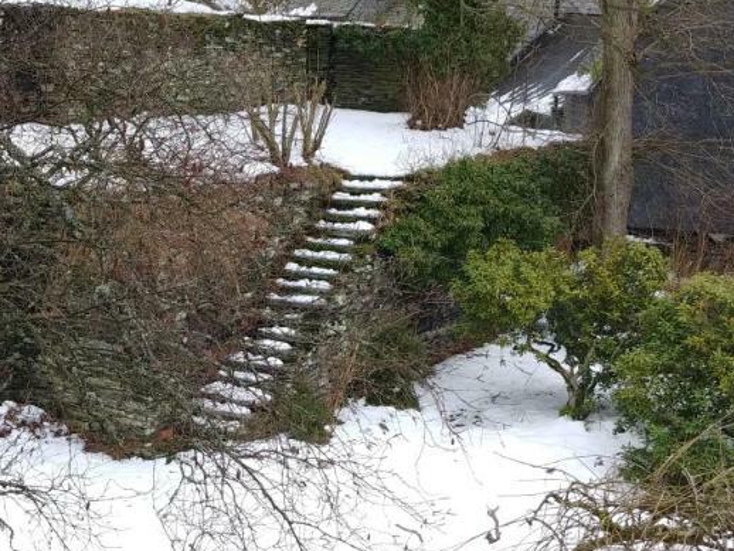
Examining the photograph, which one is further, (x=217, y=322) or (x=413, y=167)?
(x=413, y=167)

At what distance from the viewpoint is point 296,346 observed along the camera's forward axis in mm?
13788

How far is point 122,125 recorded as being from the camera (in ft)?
20.2

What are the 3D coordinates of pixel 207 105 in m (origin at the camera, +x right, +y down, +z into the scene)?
(-1.63, -1.73, 14.10)

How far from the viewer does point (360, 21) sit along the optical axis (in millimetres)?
19208

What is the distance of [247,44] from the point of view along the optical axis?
1686cm

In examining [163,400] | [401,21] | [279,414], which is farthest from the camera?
[401,21]

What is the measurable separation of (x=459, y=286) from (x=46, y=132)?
4.57 meters

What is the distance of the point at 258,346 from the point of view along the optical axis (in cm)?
1372

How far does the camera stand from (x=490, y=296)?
14.1 meters

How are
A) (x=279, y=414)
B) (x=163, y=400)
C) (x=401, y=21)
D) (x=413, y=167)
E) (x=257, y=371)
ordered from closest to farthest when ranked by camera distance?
(x=163, y=400)
(x=279, y=414)
(x=257, y=371)
(x=413, y=167)
(x=401, y=21)

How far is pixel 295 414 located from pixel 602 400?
429cm

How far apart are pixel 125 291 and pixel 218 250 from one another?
6.45m

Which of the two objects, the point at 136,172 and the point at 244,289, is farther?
the point at 244,289

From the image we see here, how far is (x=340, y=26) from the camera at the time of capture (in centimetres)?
1875

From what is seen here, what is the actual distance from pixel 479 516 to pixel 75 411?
404 centimetres

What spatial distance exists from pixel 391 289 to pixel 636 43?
5691 mm

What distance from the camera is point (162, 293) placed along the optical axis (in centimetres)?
837

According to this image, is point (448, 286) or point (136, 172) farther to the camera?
point (448, 286)

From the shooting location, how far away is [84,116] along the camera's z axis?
20.7 ft

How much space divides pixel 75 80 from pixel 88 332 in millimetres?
1849

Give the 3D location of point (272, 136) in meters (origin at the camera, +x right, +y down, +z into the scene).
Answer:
(-1.06, -1.54, 15.44)

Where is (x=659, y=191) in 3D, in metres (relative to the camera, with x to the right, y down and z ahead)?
(3.88, -1.09, 19.23)
